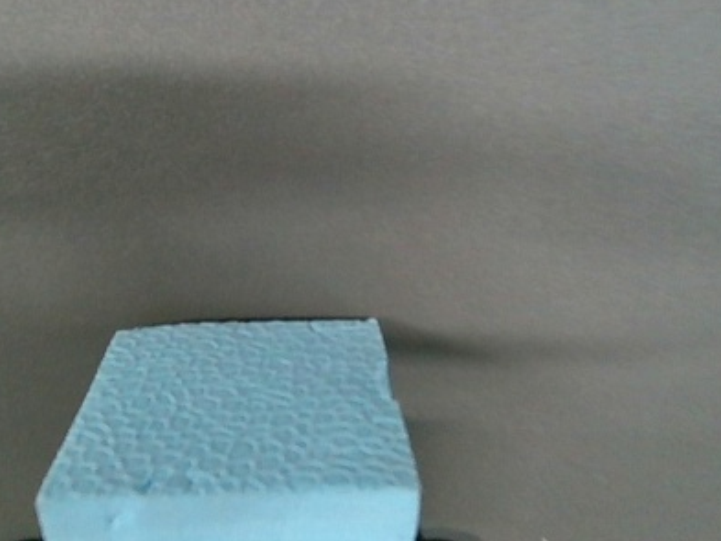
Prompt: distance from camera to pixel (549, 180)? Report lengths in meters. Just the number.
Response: 0.144

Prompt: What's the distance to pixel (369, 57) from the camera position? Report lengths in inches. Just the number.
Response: 5.2

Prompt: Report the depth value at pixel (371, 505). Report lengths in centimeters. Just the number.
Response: 10.2

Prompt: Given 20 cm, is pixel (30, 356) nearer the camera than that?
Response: yes

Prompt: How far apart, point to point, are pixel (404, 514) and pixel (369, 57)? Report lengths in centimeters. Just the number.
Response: 8.1

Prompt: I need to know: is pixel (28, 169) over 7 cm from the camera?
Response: yes

